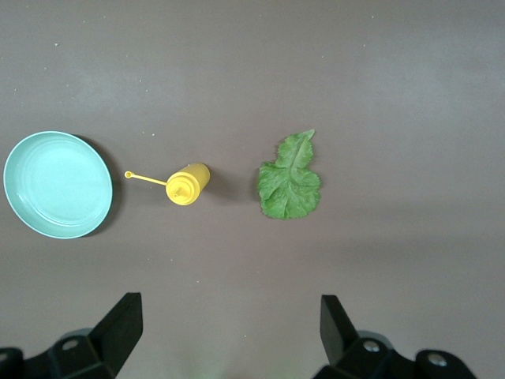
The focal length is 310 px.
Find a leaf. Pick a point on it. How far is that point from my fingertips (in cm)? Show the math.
Where the fingertips would meet: pixel (234, 302), depth: about 16.4 cm
Leaf: pixel (288, 185), depth: about 55.5 cm
Forward = object depth - fingertip depth = 55.5 - 16.4 = 39.1 cm
Right of the fingertips: about 7.2 cm
Down from the fingertips: about -6.9 cm
Total distance = sqrt(forward^2 + right^2 + down^2) = sqrt(39.1^2 + 7.2^2 + (-6.9)^2) = 40.4 cm
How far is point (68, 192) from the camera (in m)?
0.57
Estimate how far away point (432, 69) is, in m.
0.52
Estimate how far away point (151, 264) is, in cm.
60.0
